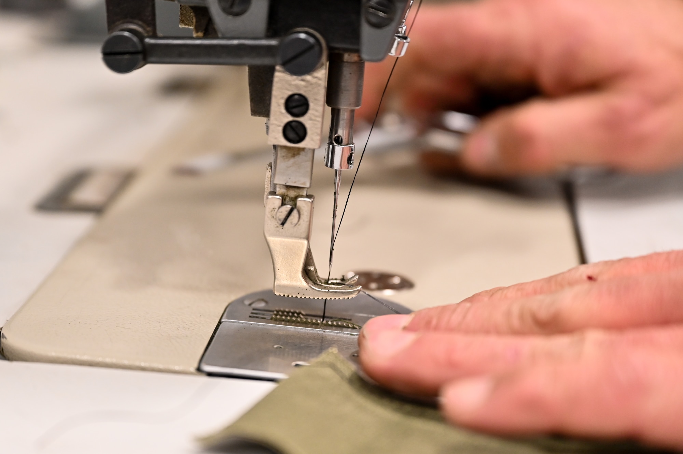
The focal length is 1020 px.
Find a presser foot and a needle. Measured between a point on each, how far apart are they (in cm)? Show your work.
Presser foot: at (297, 253), depth ≈ 25.4 cm
Needle: at (332, 238), depth ≈ 26.6 cm
Gap in the image plane ≈ 0.9 cm
Depth gap = 26.6 - 25.4 = 1.2 cm
Distance = √(gap in the image plane² + depth gap²) = √(0.9² + 1.2²) = 1.5 cm
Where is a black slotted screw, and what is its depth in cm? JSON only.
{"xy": [300, 53], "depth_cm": 23.8}
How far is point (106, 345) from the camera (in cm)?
24.9
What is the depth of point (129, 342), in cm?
25.1
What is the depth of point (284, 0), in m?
0.240
